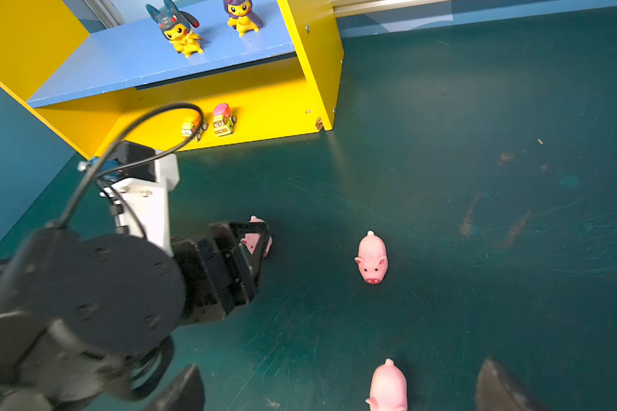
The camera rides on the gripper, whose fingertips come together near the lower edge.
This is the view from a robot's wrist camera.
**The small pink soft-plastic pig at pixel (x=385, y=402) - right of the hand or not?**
Yes

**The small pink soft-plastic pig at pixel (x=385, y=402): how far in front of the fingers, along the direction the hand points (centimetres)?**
About 11.1 cm

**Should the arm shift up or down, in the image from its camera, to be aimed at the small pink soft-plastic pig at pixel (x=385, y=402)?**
Down

